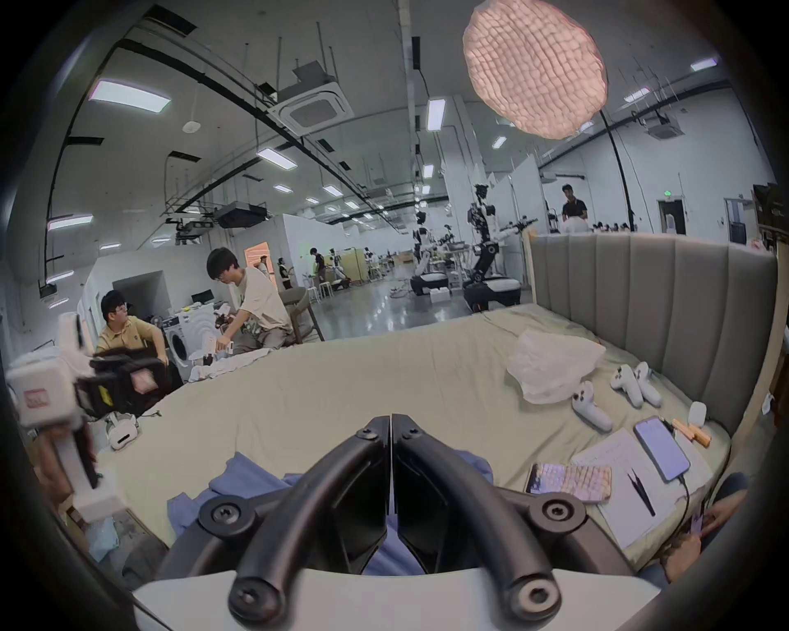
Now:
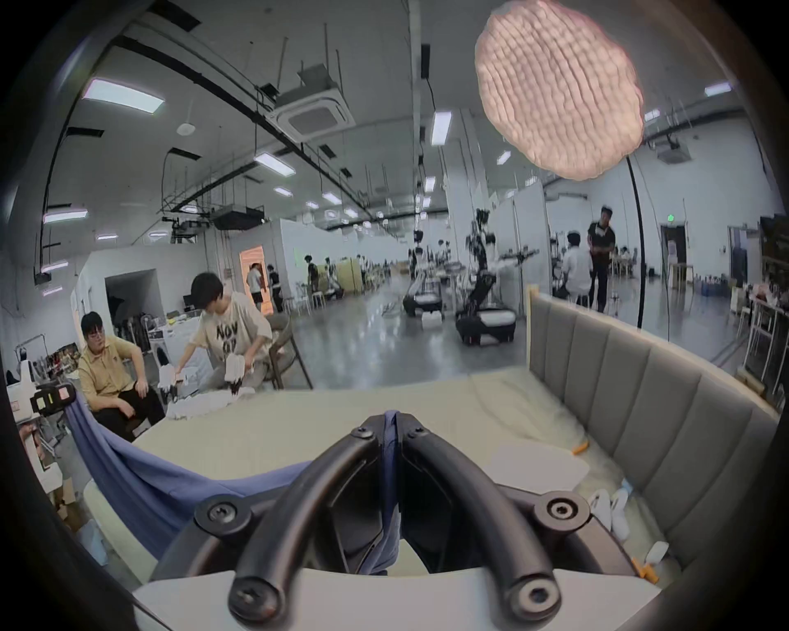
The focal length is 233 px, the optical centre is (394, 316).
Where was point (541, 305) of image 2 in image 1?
[539, 241]
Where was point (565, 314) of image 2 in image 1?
[559, 240]
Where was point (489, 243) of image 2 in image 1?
[489, 214]
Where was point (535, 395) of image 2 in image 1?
[544, 319]
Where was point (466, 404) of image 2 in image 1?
[483, 330]
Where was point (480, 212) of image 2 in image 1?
[479, 187]
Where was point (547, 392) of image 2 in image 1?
[555, 316]
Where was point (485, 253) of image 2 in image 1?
[487, 224]
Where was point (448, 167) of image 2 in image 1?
[445, 153]
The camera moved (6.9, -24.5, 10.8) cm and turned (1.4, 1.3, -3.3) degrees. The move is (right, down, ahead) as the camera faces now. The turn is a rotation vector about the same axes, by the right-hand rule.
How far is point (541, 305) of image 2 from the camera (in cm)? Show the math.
In image 1: (539, 241)
Lens distortion: too large to triangulate
Depth: about 84.8 cm
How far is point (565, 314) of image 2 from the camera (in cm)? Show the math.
In image 1: (559, 240)
Lens distortion: too large to triangulate
Depth: about 68.3 cm
